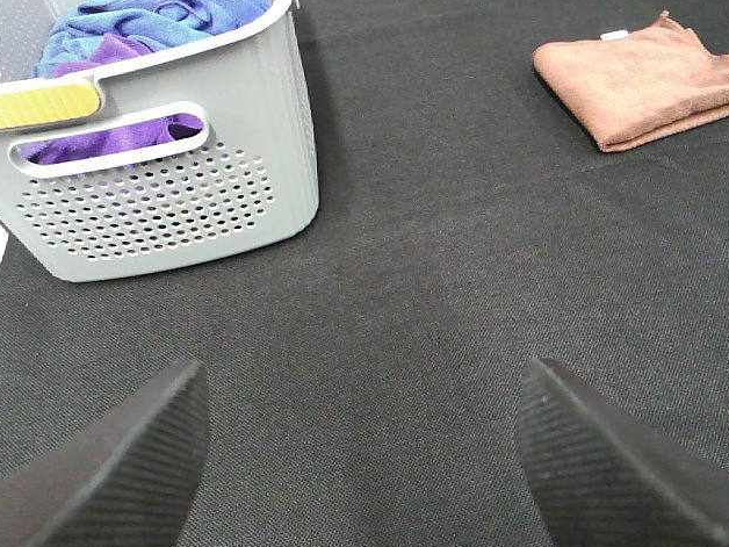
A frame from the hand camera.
Seen from the camera, the point at (527, 23) lies at a depth of sixty-four centimetres.
The segment joining the point at (495, 76) and the point at (271, 516) has a length of forty-six centimetres.
Between the point at (380, 180) and the point at (271, 516), the one closer to the camera is the point at (271, 516).
Measured from the camera, the point at (19, 114) is thirty-three centimetres away.
Comparing the point at (585, 213) with the point at (12, 460), the object at greater depth is the point at (585, 213).
The point at (495, 76) lies at roughly fifty-nine centimetres from the camera.
